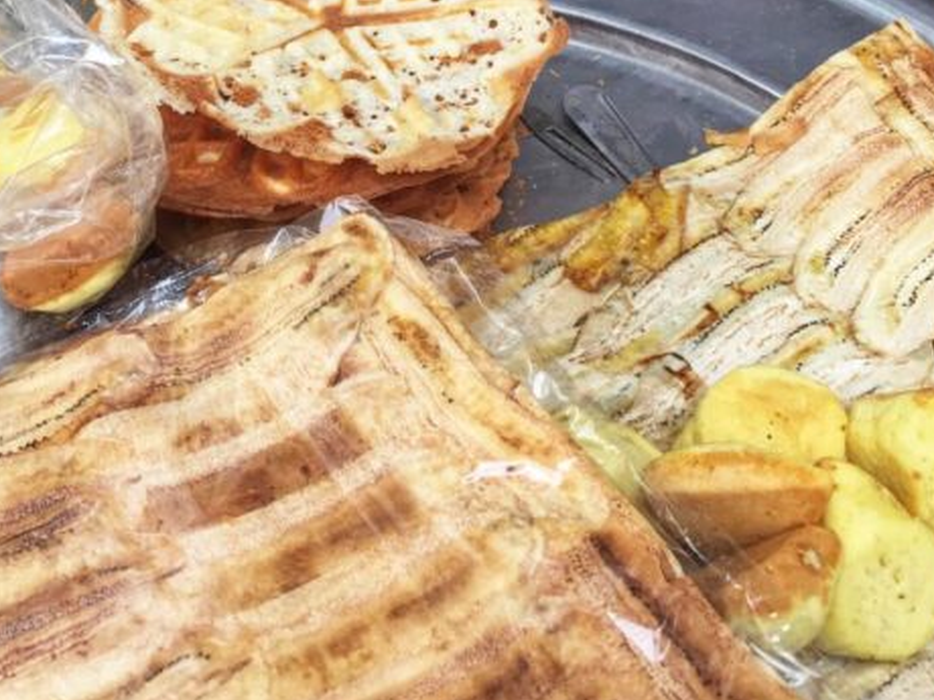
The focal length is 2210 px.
Input: What's the camera's distance to the stacked waffle near (336, 51)? (in centimetres) Number only.
Output: 77.9
